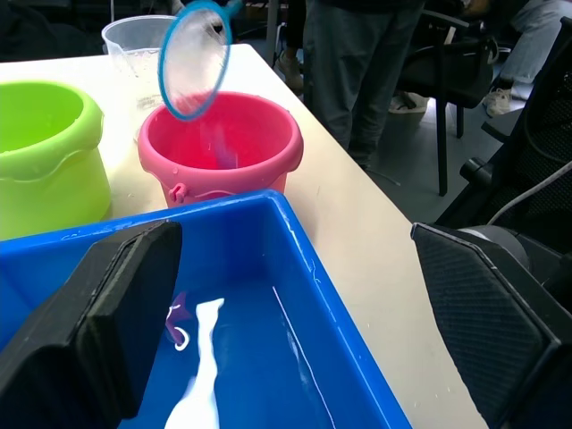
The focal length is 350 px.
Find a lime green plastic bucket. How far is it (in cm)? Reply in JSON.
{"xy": [54, 187], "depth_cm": 22.4}
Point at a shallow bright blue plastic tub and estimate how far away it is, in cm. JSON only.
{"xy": [298, 368], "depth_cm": 18.7}
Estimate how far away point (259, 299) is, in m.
0.22
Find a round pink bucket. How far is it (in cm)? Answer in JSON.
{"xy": [243, 147], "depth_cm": 29.0}
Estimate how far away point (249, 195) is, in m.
0.20
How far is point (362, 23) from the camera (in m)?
0.87
